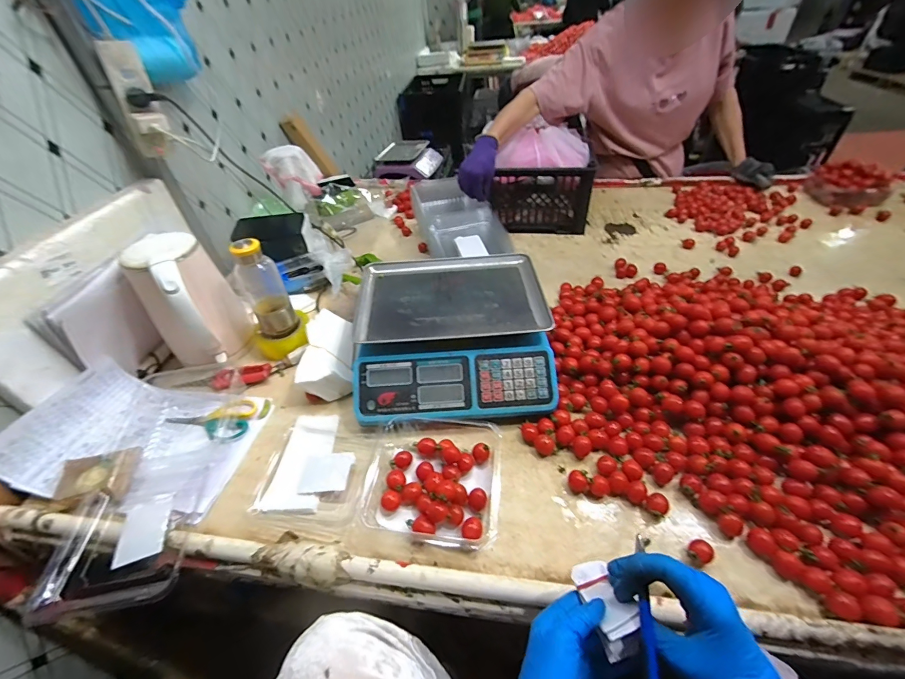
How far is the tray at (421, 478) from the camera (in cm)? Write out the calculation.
Edge pixels: (362, 488), (500, 488)
True size ≈ 19.7 cm
Size in pixels = 500 − 362 = 138 px
Focal length ≈ 380 px
Depth = focal length × true size ÷ size in pixels = 380 × 19.7 ÷ 138 = 54.2 cm
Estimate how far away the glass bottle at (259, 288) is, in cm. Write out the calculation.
Edge pixels: (241, 239), (284, 338)
True size ≈ 20.2 cm
Size in pixels = √((284 − 241)² + (338 − 239)²) = 108 px
Depth = focal length × true size ÷ size in pixels = 380 × 20.2 ÷ 108 = 71.1 cm
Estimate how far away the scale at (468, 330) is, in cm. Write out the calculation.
Edge pixels: (354, 326), (553, 326)
True size ≈ 36.8 cm
Size in pixels = 553 − 354 = 199 px
Depth = focal length × true size ÷ size in pixels = 380 × 36.8 ÷ 199 = 70.3 cm
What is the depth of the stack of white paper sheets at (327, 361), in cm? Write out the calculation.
Edge pixels: (324, 308), (324, 400)
True size ≈ 17.2 cm
Size in pixels = 400 − 308 = 92 px
Depth = focal length × true size ÷ size in pixels = 380 × 17.2 ÷ 92 = 71.0 cm
